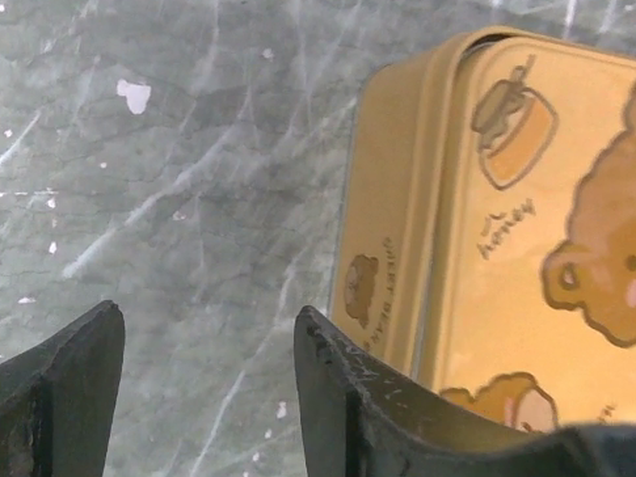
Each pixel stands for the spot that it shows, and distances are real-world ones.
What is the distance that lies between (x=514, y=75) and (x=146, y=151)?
123 mm

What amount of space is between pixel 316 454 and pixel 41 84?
152mm

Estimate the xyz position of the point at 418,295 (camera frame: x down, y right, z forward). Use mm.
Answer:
(17, 29, 172)

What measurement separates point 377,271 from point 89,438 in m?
0.11

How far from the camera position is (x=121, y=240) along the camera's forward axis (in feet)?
0.65

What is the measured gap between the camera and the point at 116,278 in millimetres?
199

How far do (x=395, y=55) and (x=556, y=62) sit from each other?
0.229 feet

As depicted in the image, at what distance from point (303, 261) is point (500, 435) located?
158mm

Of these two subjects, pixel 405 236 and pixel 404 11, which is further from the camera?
pixel 404 11

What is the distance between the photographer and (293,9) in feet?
0.72

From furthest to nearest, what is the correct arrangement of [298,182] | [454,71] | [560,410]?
[298,182]
[560,410]
[454,71]

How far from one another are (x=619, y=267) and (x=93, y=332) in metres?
0.17

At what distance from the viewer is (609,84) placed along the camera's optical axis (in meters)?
0.20

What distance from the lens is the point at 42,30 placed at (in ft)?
0.60

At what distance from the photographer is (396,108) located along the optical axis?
0.20m

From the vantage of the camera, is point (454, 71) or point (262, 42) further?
point (262, 42)

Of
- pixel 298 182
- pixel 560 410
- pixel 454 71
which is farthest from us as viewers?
pixel 298 182

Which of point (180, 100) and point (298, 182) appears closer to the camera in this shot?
point (180, 100)

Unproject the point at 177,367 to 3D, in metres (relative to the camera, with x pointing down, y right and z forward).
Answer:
(0.050, -0.054, 0.211)

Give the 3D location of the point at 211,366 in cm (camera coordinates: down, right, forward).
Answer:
(5.0, -4.1, 21.6)

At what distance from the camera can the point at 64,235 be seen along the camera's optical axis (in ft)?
0.62

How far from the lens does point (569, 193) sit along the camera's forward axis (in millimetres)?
193

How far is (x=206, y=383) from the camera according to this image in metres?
0.22
